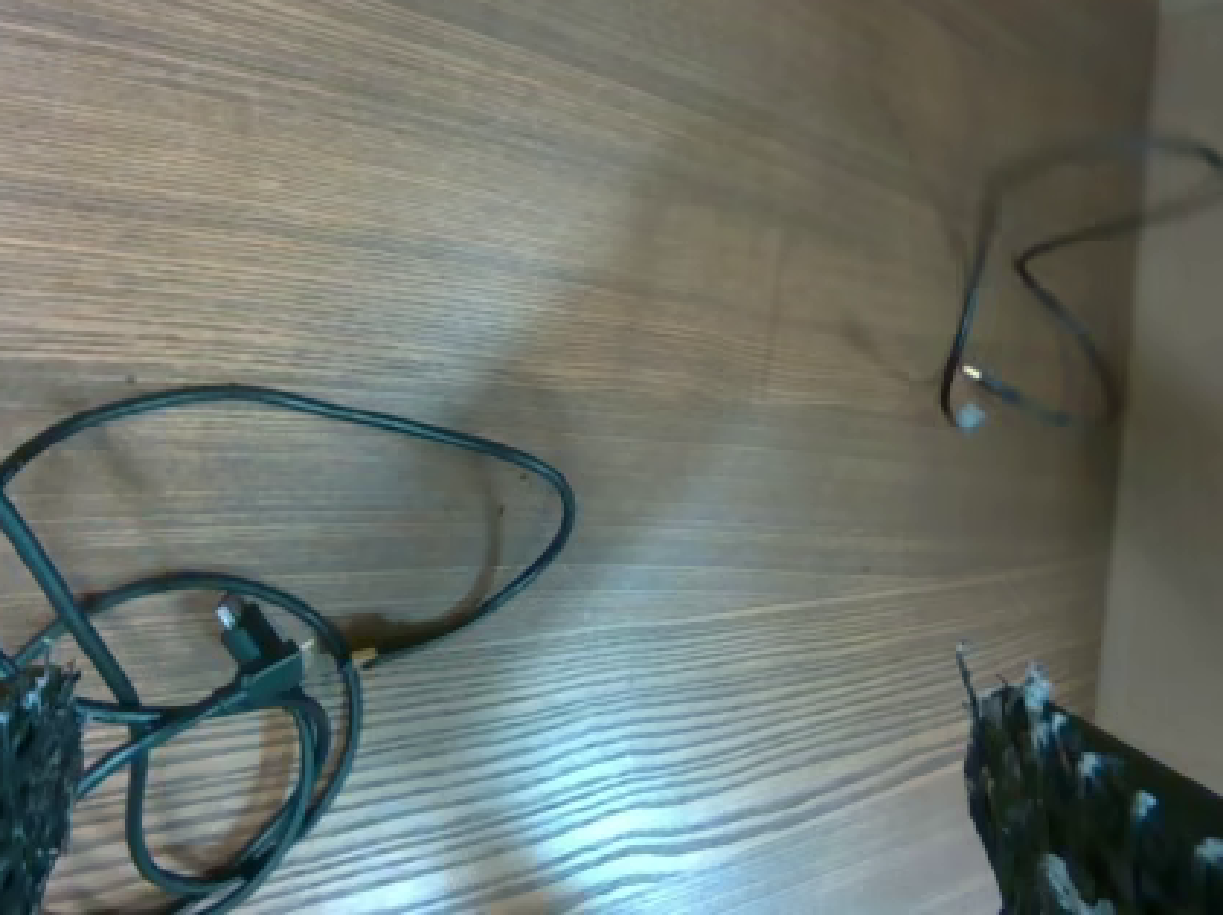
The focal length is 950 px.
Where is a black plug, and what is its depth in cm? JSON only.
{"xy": [268, 657], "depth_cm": 35.5}
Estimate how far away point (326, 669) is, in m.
0.386
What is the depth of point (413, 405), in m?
0.402
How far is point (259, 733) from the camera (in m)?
0.371
